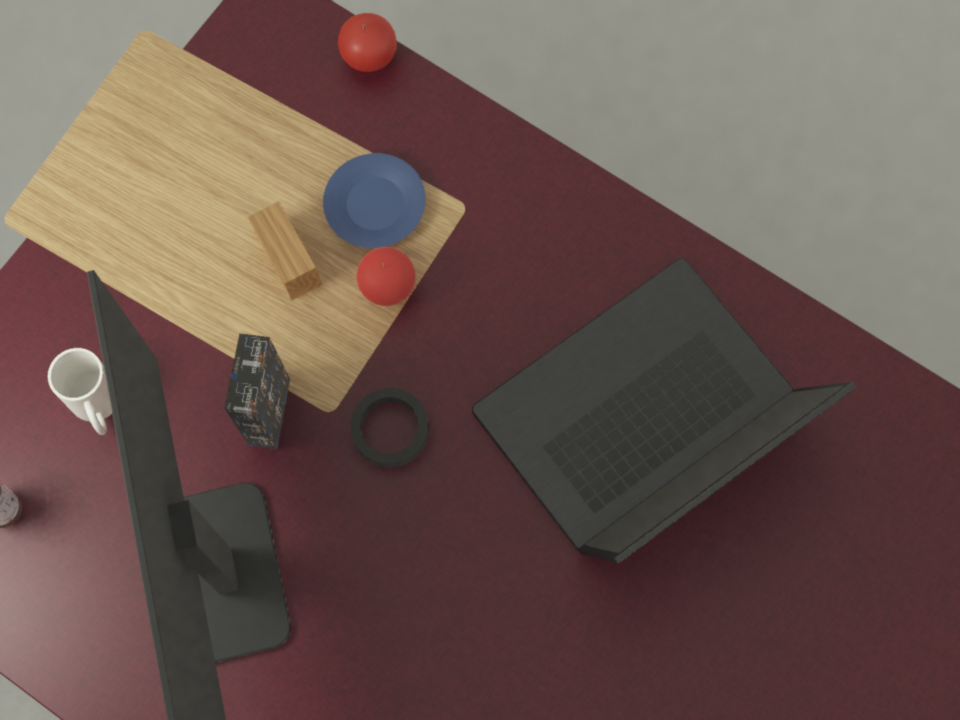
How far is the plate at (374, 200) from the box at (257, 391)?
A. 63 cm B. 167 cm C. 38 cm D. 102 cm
C
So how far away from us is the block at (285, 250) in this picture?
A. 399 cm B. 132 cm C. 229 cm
C
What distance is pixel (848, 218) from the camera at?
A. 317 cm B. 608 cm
A
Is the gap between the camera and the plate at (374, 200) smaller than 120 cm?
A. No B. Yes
A
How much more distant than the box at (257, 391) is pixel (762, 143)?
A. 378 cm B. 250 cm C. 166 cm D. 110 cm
D
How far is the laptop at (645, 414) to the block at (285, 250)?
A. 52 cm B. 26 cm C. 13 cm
A
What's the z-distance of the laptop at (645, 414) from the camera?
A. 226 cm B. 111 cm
A
